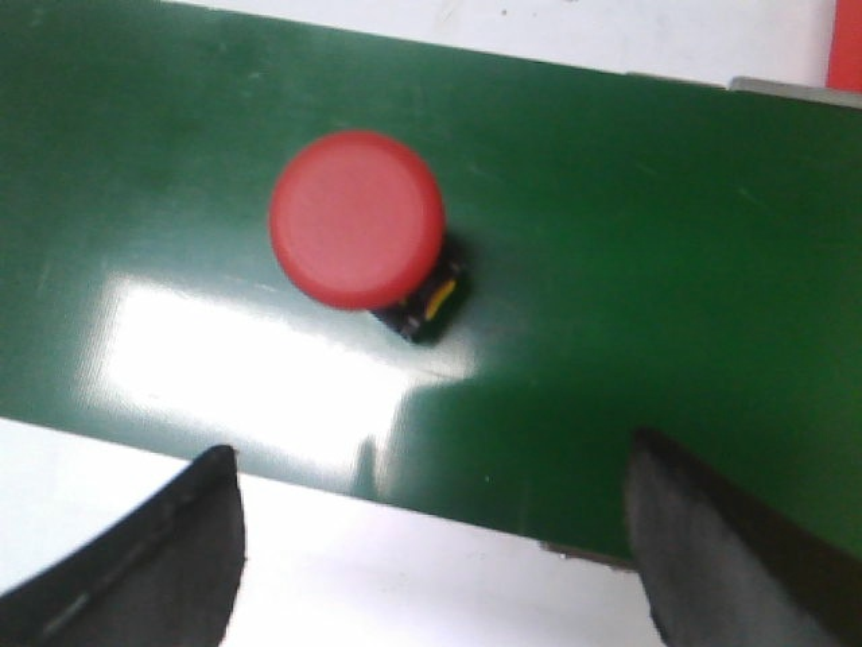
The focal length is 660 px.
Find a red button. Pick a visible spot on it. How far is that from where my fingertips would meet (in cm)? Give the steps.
Where the fingertips would meet: at (443, 490), depth ≈ 11.7 cm
Red button: at (357, 223), depth ≈ 13.5 cm
Ahead = object depth - fingertip depth = 13.5 - 11.7 = 1.8 cm
Right of the fingertips ≈ -1.7 cm
Down from the fingertips ≈ -4.9 cm
Straight-line distance = sqrt(ahead^2 + right^2 + down^2) = sqrt(1.8^2 + (-1.7)^2 + (-4.9)^2) = 5.5 cm
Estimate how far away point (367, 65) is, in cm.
22.3
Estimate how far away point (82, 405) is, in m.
0.215
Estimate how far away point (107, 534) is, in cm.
8.6
